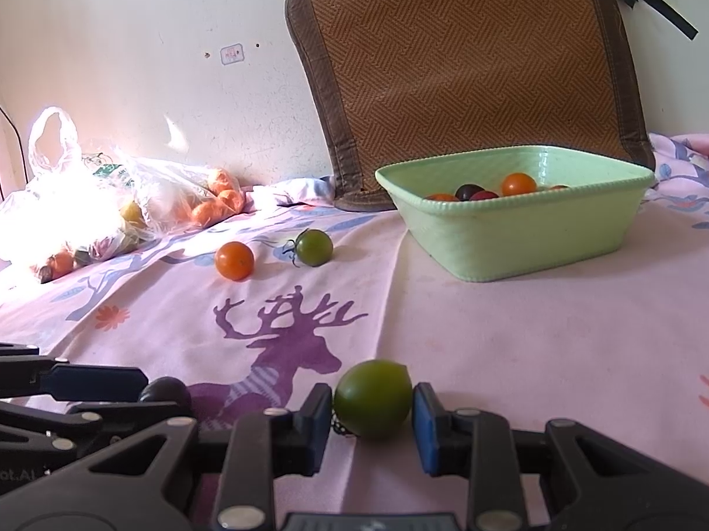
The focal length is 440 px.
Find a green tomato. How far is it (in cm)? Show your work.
Position in the image: (374, 397)
Endpoints: (372, 359), (372, 440)
Span in the image = 440 - 359 = 81 px
True span ≈ 2.7 cm
Depth = focal length · true span / span in the image = 440 · 2.7 / 81 = 14.7 cm
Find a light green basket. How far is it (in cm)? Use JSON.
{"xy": [520, 232], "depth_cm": 22.6}
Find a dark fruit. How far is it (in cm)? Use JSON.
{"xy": [164, 391], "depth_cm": 16.5}
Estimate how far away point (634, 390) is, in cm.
14.9
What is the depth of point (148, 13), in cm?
47.3
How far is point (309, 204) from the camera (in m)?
0.51
